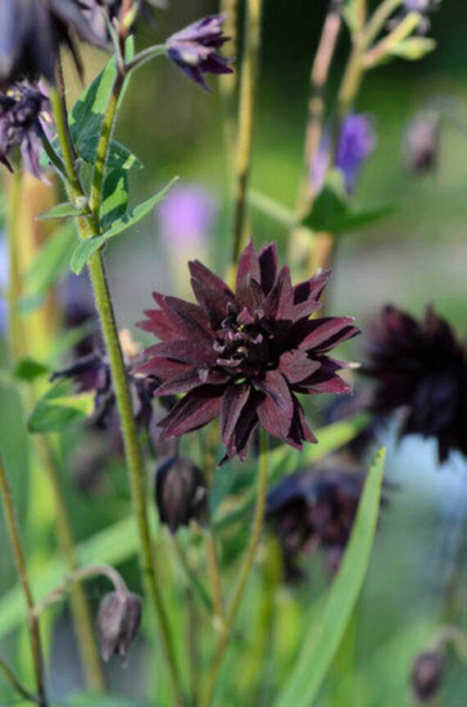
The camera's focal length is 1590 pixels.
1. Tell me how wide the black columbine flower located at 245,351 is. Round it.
0.05 m
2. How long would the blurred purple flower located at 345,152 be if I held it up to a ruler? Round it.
0.03 m
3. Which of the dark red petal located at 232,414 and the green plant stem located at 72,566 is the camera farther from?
the green plant stem
